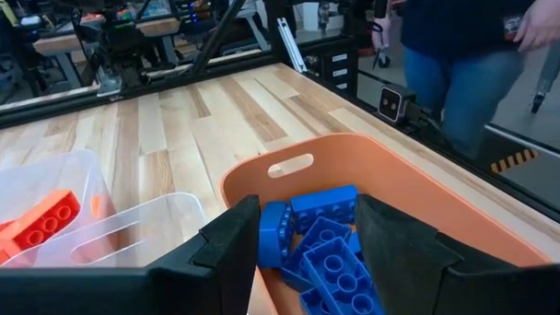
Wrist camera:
[request] Locate the orange tray with one point. (Use missing if it's out of view.)
[reply] 351,155
[request] How far does the camera sit from the spot at 329,64 (cm)? Just the number.
[reply] 83.4
[request] From where the camera stands, is the blue blocks at 327,256 or the spot at 5,71 closer? (Use missing if it's out of view.)
[reply] blue blocks at 327,256
[request] Report the depth value at the spot at 60,110. Report lengths in cm. Just the number.
[reply] 64.4
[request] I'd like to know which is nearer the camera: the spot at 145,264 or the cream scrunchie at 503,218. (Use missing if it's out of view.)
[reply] missing
